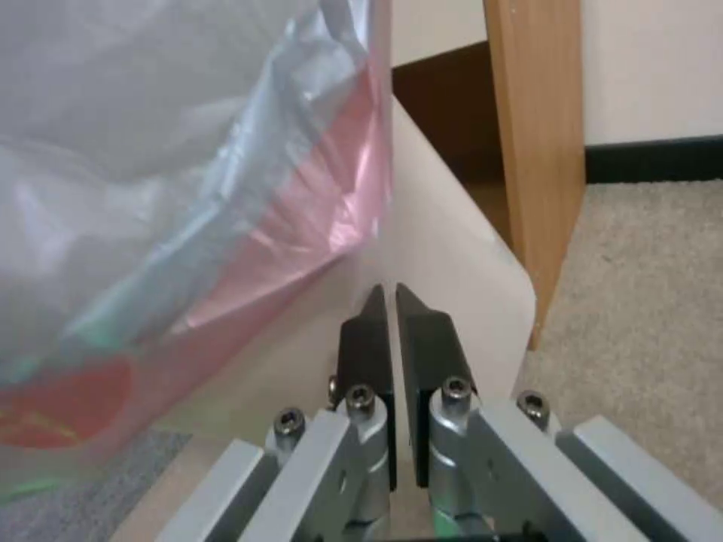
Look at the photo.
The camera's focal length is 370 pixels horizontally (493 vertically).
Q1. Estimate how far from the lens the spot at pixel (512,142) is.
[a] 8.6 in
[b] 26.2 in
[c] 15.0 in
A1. c

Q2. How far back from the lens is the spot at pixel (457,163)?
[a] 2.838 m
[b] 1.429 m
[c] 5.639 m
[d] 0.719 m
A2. d

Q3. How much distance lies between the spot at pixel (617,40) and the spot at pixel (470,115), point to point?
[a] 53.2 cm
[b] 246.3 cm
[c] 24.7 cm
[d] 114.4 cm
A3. c

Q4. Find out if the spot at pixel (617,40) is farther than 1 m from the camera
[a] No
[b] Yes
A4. a

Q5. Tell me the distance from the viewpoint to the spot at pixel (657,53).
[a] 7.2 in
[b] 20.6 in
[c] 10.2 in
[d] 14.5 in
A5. b

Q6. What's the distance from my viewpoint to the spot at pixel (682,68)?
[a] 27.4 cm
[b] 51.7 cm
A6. b

